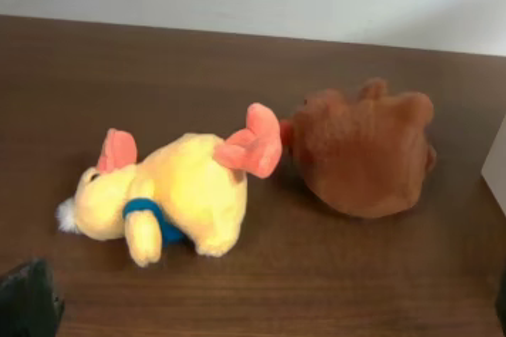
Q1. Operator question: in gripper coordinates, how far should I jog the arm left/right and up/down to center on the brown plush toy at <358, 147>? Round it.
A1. Right: 5 centimetres, down: 9 centimetres

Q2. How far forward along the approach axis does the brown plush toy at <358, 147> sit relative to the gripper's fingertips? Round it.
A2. 21 centimetres

